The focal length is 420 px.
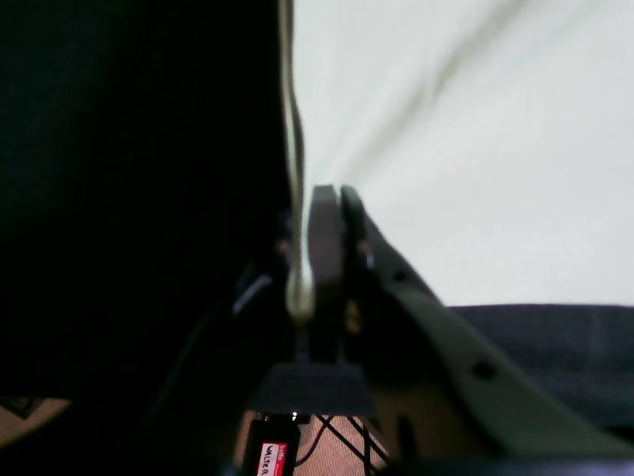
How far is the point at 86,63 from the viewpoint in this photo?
0.393ft

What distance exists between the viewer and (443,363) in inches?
2.52

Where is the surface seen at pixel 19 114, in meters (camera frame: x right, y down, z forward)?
(-0.083, -0.035, 0.116)

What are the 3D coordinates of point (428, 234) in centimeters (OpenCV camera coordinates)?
(4.2, -0.1, 15.7)

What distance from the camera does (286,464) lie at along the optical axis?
0.844 m

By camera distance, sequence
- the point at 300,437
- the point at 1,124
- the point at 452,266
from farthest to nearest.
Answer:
1. the point at 300,437
2. the point at 452,266
3. the point at 1,124

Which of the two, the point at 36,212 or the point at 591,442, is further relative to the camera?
the point at 36,212

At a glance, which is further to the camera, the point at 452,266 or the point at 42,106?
the point at 452,266

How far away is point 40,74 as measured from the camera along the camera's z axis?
117mm

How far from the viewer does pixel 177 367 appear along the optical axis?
0.065m

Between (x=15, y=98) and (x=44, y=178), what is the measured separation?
0.023 meters

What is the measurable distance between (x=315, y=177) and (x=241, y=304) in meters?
0.063

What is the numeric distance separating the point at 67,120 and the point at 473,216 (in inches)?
5.52

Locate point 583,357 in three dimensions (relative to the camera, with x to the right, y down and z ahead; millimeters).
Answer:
(120, 54, 190)

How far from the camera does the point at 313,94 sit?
0.436 ft

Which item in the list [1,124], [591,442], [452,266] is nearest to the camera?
[591,442]

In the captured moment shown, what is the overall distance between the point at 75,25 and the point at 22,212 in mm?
55

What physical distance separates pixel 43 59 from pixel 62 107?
0.014 metres

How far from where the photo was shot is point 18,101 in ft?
0.380

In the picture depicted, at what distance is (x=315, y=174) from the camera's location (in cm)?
13.3

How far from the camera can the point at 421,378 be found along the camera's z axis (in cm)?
6.9

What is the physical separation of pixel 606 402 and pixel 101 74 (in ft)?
0.785
